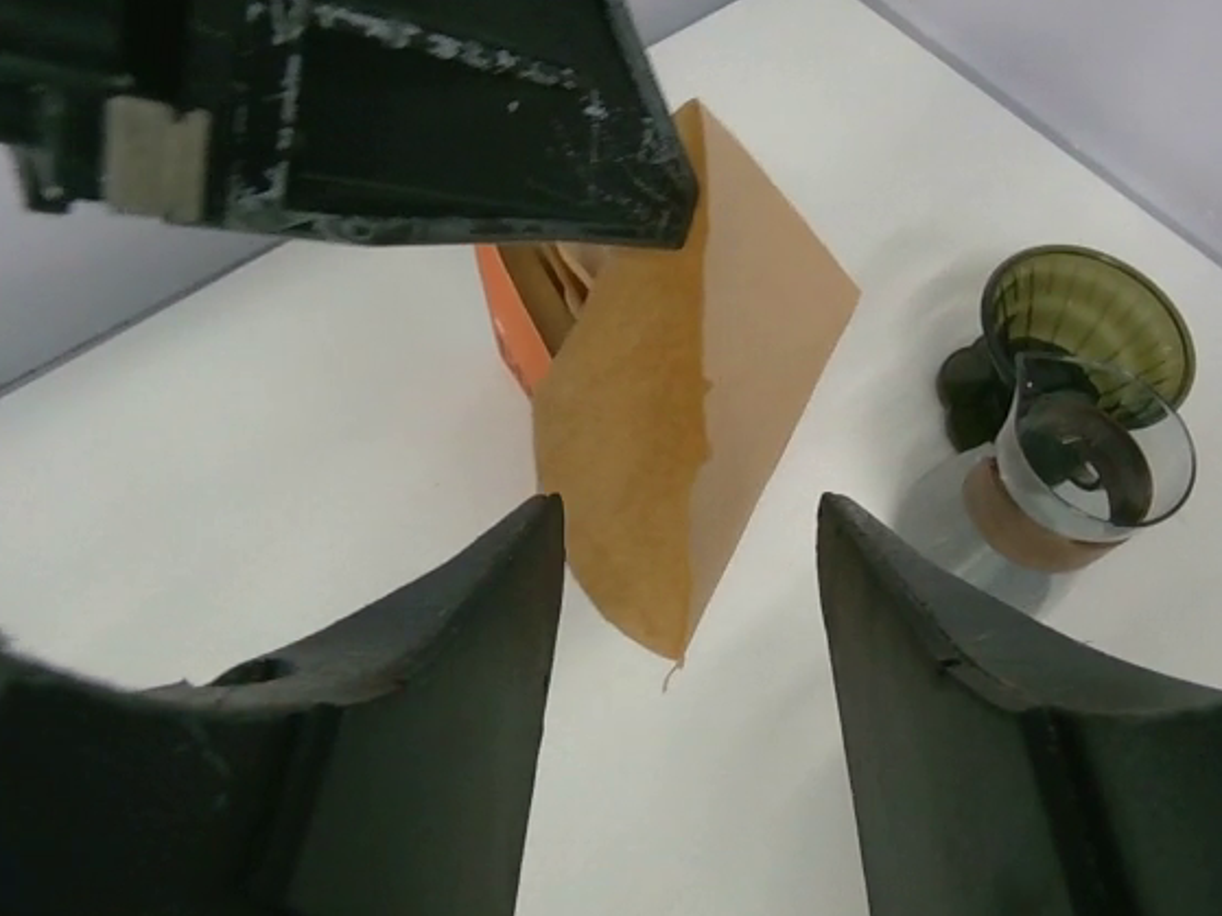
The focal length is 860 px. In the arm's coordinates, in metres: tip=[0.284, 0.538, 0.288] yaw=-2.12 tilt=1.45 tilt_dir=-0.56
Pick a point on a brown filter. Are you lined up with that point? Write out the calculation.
Brown filter: pixel (672, 396)
Going straight down, the gripper lands at: (648, 776)
Offset right in the image ≈ -0.002 m
Offset up in the image ≈ 0.028 m
Image right, in the arm's axes = (cos(yaw), sin(yaw)) = (cos(-2.12), sin(-2.12)) = (-0.522, -0.853)
Image up, in the arm's axes = (-sin(yaw), cos(yaw)) = (0.853, -0.522)
Move = offset right * image right + offset up * image up = -0.002 * (-0.522, -0.853) + 0.028 * (0.853, -0.522) = (0.025, -0.013) m
Target = tip + move = (0.284, 0.538) + (0.025, -0.013) = (0.309, 0.525) m
Length of the move = sqrt(0.025^2 + (-0.013)^2) = 0.028 m
Lined up (within 0.02 m)? 0.028 >= 0.02, so no
